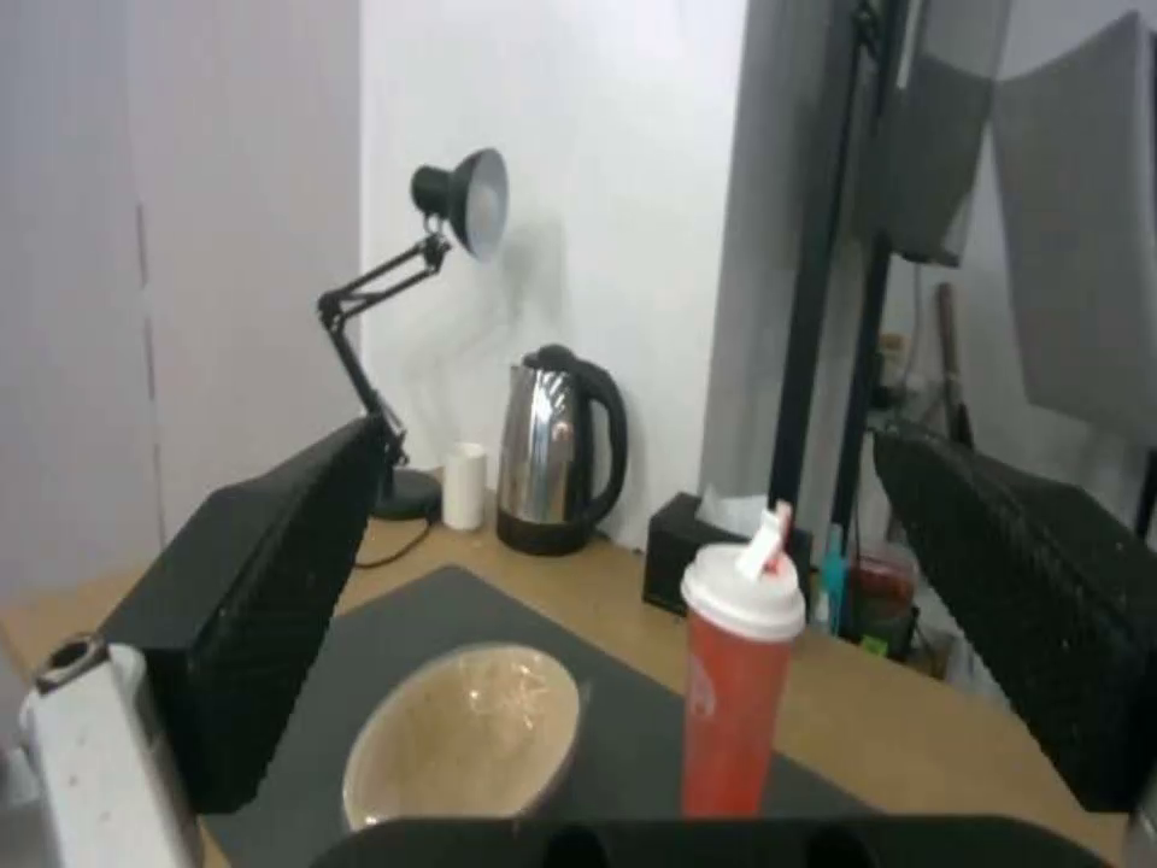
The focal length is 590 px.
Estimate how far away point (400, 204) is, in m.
1.228
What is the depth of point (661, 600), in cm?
80.6
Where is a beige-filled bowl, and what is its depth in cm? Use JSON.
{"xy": [471, 739], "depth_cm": 51.4}
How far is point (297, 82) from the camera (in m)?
1.148
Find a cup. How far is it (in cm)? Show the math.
Position in the image: (745, 622)
Opposite edges: (687, 681), (785, 681)
Size in the image = 785 - 687 = 98 px
Actual size ~ 6.9 cm
Depth = focal length * actual size / size in the image = 590 * 6.9 / 98 = 41.5 cm
